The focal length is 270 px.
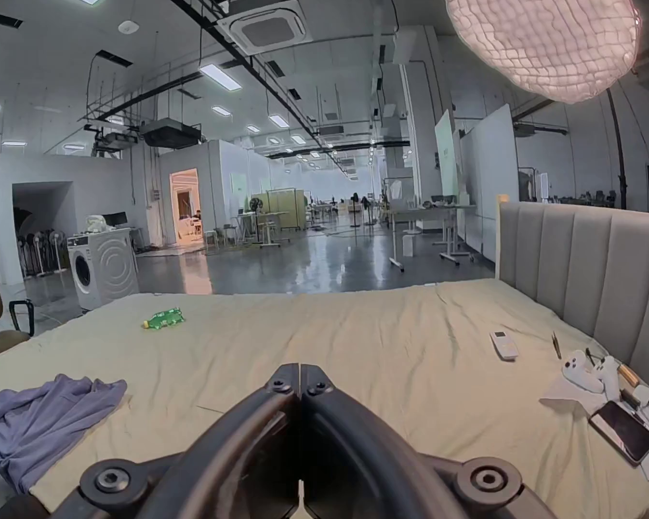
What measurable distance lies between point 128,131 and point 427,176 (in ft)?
26.388

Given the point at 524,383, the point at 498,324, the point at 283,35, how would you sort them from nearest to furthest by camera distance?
the point at 524,383
the point at 498,324
the point at 283,35

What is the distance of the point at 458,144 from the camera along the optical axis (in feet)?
11.871

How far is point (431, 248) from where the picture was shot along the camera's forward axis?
4327 mm

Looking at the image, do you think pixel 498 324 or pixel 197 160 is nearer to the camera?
pixel 498 324

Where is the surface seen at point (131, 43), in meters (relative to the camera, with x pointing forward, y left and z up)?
(3.756, 4.243, 4.882)

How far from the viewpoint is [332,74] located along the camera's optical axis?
22.504ft

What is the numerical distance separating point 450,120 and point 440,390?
13.325 ft

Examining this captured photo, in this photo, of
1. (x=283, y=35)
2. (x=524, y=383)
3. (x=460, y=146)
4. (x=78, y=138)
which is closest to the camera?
(x=524, y=383)

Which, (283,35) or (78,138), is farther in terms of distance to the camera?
(78,138)

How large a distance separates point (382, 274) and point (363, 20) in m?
5.785

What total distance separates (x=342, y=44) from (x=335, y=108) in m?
2.378

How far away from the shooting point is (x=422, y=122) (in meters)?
5.483

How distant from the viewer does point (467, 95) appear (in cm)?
617.1

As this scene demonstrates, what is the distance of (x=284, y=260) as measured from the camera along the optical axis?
4.529 meters

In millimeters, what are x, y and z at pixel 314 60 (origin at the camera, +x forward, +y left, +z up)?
(6252, 176, 5478)

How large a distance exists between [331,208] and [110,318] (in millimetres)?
6834

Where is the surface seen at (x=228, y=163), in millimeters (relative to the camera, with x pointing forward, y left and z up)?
(7041, 2666, 2689)

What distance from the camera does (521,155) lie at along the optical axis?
681.2 cm

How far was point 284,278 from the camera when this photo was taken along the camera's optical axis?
3.441 metres

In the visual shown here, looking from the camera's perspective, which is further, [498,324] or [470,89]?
[470,89]

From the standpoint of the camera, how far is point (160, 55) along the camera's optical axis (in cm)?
449.6

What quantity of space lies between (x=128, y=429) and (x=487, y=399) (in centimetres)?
72.5
